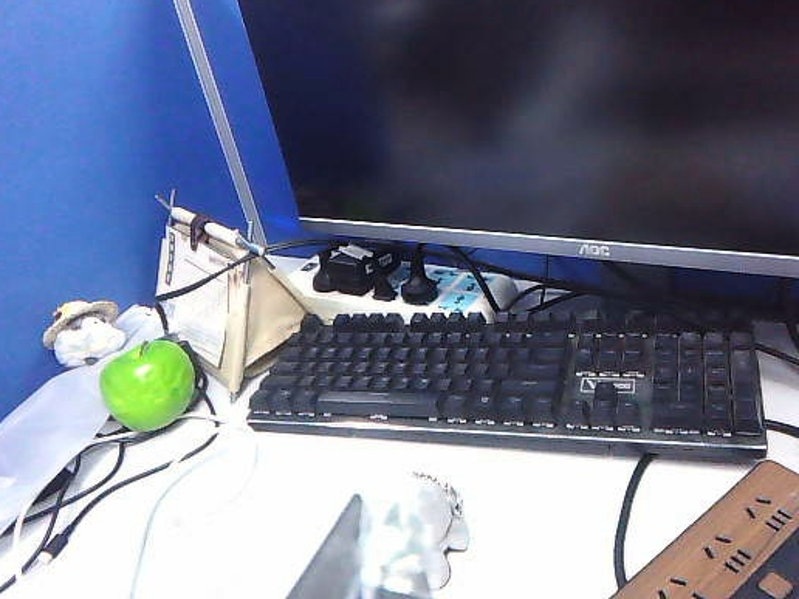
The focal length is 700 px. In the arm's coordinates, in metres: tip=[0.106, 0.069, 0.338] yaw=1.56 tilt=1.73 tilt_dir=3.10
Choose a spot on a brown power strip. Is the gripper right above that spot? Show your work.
Brown power strip: at (745, 544)
Spot straight below the gripper: below the picture
Gap right in the picture ≈ 0.136 m
Gap up in the picture ≈ 0.243 m
Picture right, in the arm's axes = (cos(yaw), sin(yaw)) = (cos(1.56), sin(1.56)) = (0.011, 1.000)
Picture up, in the arm's axes = (-sin(yaw), cos(yaw)) = (-1.000, 0.011)
Move = gap right · picture right + gap up · picture up = 0.136 · (0.011, 1.000) + 0.243 · (-1.000, 0.011) = (-0.242, 0.139) m
New position = tip + move = (0.106, 0.069) + (-0.242, 0.139) = (-0.136, 0.208) m
Distance to move = √((-0.242)² + 0.139²) = 0.279 m
Lined up (within 0.02 m)? 0.279 ≥ 0.02, so no
